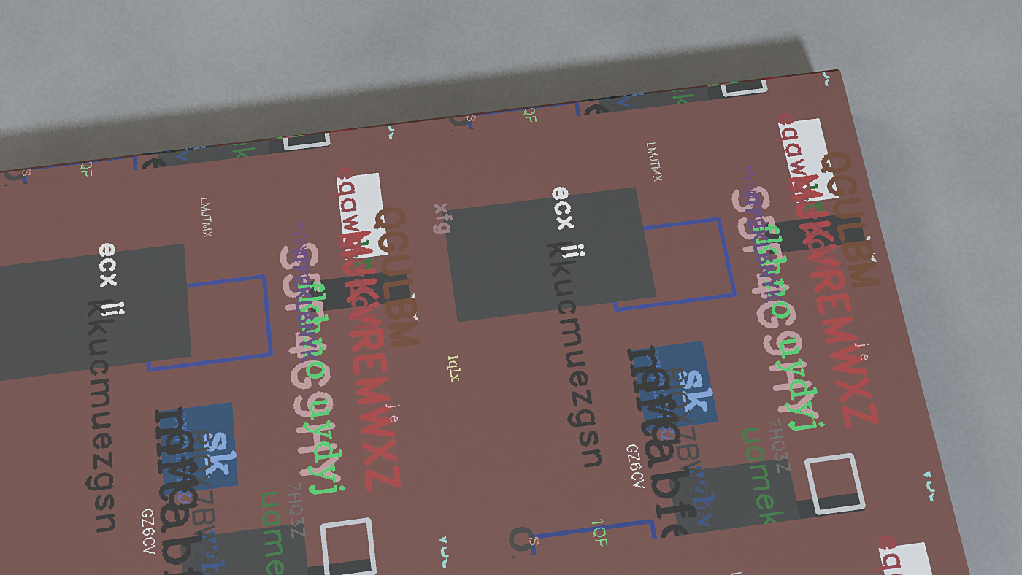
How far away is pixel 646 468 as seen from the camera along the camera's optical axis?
0.303m

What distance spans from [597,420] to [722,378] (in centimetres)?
2.4

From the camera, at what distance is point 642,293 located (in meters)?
0.317

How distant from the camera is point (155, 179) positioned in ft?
1.074

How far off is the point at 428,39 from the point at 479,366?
0.081 meters

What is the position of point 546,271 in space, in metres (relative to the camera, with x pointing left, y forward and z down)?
(-0.006, 0.319, -0.003)

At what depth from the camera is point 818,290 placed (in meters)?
0.317

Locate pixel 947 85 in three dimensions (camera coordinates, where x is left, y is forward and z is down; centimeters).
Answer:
(-8.8, 35.2, -4.1)

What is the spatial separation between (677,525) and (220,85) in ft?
0.432

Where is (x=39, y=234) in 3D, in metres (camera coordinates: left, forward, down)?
(0.087, 0.323, -0.010)

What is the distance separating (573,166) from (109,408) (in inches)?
3.77

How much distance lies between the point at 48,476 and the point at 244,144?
7.2 centimetres

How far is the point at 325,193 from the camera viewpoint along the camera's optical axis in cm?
32.6

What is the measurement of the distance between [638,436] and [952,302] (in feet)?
0.233

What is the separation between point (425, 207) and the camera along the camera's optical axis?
0.325m

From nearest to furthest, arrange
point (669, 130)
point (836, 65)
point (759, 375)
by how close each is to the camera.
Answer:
point (759, 375) < point (669, 130) < point (836, 65)

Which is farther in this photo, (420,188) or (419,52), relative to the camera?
(419,52)

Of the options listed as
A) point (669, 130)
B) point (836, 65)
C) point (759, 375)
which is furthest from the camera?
point (836, 65)

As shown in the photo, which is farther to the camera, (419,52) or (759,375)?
(419,52)

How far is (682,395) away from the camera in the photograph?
1.012 ft

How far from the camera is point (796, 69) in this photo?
354 mm

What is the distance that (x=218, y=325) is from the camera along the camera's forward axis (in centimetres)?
31.5
